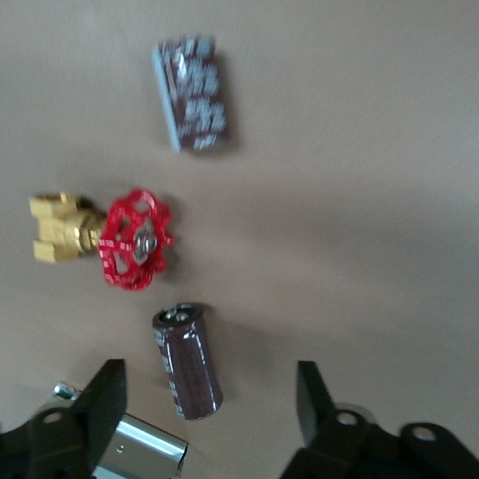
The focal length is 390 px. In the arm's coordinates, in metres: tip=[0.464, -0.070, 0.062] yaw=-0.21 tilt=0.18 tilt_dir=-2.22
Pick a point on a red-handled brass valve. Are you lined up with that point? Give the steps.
Red-handled brass valve: at (112, 240)
Spot straight below the gripper: (226, 317)
Gap right in the picture ≈ -0.046 m
Gap up in the picture ≈ 0.060 m
Picture right, in the arm's axes = (cos(yaw), sin(yaw)) = (cos(-0.21), sin(-0.21)) = (0.978, -0.208)
Picture up, in the arm's axes = (-sin(yaw), cos(yaw)) = (0.208, 0.978)
Move = gap right * picture right + gap up * picture up = -0.046 * (0.978, -0.208) + 0.060 * (0.208, 0.978) = (-0.033, 0.068) m
New position = tip + move = (0.464, -0.070) + (-0.033, 0.068) = (0.431, -0.002) m
Distance to move = sqrt((-0.033)^2 + 0.068^2) = 0.076 m
Lined up (within 0.02 m)? 0.076 >= 0.02, so no
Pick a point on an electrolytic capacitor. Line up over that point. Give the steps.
Electrolytic capacitor: at (187, 360)
Spot straight below the gripper: (226, 317)
Gap right in the picture ≈ -0.020 m
Gap up in the picture ≈ -0.016 m
Picture right, in the arm's axes = (cos(yaw), sin(yaw)) = (cos(-0.21), sin(-0.21)) = (0.978, -0.208)
Picture up, in the arm's axes = (-sin(yaw), cos(yaw)) = (0.208, 0.978)
Move = gap right * picture right + gap up * picture up = -0.020 * (0.978, -0.208) + (-0.016) * (0.208, 0.978) = (-0.023, -0.011) m
New position = tip + move = (0.464, -0.070) + (-0.023, -0.011) = (0.441, -0.081) m
Distance to move = sqrt((-0.023)^2 + (-0.011)^2) = 0.025 m
Lined up before the move (within 0.02 m)? 0.025 >= 0.02, so no
